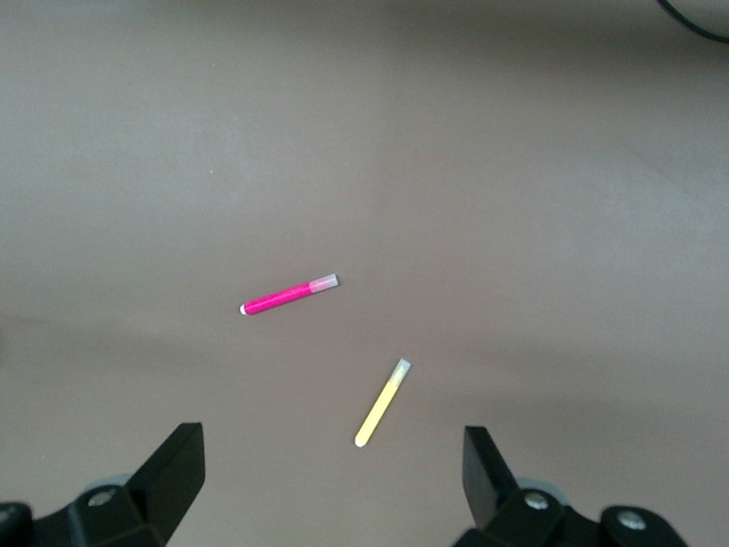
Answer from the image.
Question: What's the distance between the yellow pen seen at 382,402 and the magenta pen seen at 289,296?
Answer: about 7.3in

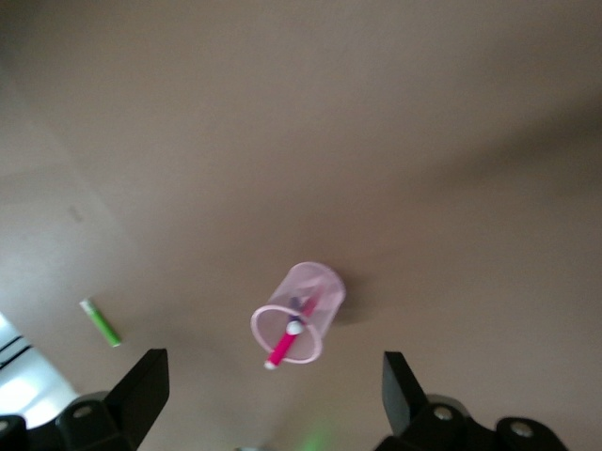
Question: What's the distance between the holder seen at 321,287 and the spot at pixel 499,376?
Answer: about 9.8in

